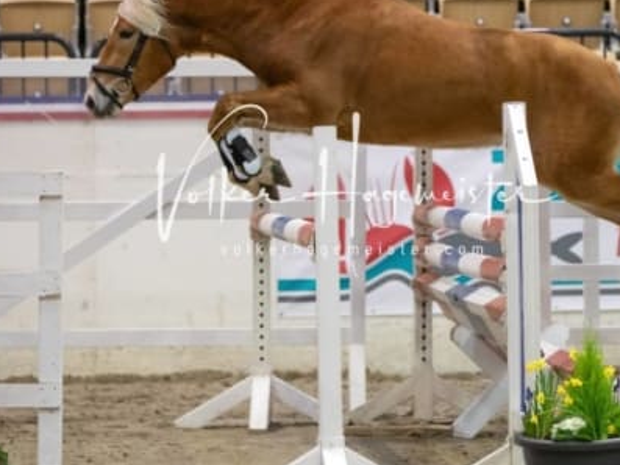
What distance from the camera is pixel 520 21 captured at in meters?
18.1

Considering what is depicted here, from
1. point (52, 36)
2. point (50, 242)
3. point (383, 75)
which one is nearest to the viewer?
point (50, 242)

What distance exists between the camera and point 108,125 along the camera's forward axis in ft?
53.0

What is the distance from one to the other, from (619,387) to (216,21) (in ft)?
10.1

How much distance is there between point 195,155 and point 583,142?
3.25 meters

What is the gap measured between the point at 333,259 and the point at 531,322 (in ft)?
2.29

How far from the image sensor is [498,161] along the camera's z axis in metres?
16.2

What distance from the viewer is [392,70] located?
12.3 m

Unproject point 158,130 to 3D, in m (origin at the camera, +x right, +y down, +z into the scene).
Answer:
(-0.78, -0.53, 16.21)

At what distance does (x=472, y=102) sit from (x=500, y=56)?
22 centimetres

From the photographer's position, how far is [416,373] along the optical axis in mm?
13464

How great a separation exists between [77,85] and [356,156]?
14.6ft

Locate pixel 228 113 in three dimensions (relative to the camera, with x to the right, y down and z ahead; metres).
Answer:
(-0.30, -0.45, 11.70)

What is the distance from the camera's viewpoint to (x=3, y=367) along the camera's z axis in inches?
635

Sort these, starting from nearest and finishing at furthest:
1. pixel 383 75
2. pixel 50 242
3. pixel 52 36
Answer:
1. pixel 50 242
2. pixel 383 75
3. pixel 52 36

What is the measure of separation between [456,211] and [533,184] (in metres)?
2.52

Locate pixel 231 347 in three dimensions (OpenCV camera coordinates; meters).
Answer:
(-0.41, 0.60, 16.37)

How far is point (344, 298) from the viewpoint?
16282mm

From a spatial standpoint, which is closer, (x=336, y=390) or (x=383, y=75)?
(x=336, y=390)

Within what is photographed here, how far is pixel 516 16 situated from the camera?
17.8 m

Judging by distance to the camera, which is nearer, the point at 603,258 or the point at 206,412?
the point at 206,412

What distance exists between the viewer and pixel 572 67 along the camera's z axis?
41.1 ft
